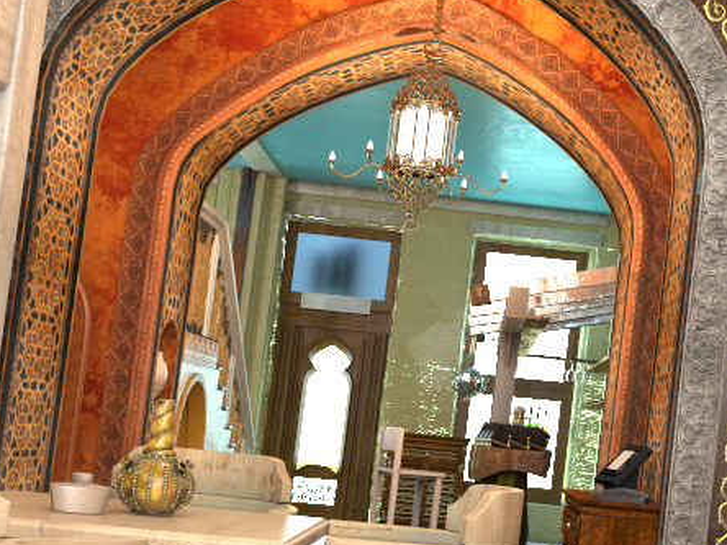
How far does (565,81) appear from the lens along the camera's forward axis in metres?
10.9

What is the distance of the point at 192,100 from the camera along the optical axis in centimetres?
1114

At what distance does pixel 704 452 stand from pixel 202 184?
5.91 meters

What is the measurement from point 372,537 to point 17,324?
155 inches

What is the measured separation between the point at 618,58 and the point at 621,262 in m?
3.32

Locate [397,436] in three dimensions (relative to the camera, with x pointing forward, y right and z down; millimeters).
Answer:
(12620, 341, 1478)

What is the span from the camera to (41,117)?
7.97 meters

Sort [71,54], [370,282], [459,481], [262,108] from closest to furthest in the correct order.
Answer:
[71,54], [262,108], [459,481], [370,282]

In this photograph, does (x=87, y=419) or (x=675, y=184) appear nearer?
(x=675, y=184)

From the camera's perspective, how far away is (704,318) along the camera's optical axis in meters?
7.39

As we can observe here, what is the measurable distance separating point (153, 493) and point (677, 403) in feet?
13.4

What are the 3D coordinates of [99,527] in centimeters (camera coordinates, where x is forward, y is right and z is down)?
(368, -65, 66)

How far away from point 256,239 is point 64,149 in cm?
994

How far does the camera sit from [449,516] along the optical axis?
4499mm

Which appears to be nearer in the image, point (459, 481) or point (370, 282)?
point (459, 481)

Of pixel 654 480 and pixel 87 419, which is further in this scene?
pixel 87 419

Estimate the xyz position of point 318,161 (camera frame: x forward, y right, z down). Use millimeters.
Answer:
(17347, -520, -1333)

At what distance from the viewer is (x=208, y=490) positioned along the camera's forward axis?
535cm

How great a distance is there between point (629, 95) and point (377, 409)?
860 centimetres

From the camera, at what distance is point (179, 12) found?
886 centimetres

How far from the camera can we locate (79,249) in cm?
890

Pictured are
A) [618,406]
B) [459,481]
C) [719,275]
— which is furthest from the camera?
[459,481]

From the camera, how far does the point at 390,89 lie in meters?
13.2
